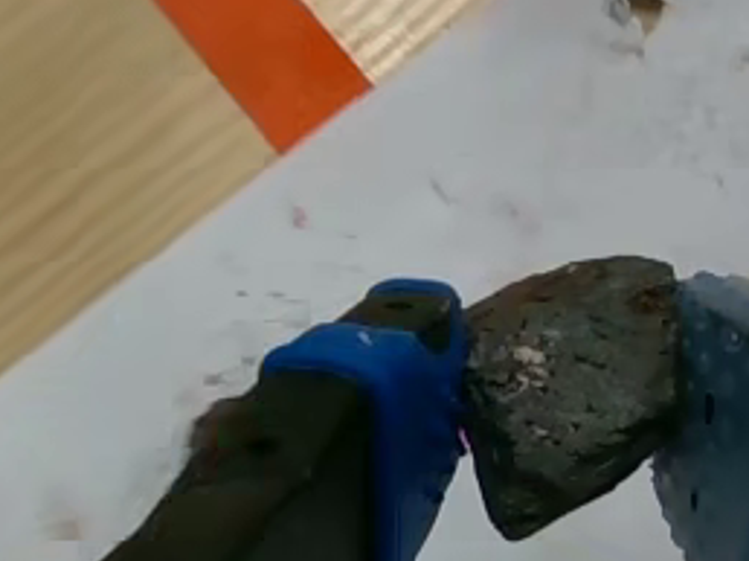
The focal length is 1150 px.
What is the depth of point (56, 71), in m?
0.193
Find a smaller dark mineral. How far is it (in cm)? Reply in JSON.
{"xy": [570, 382], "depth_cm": 13.1}
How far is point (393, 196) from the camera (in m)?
0.187
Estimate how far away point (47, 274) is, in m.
0.187
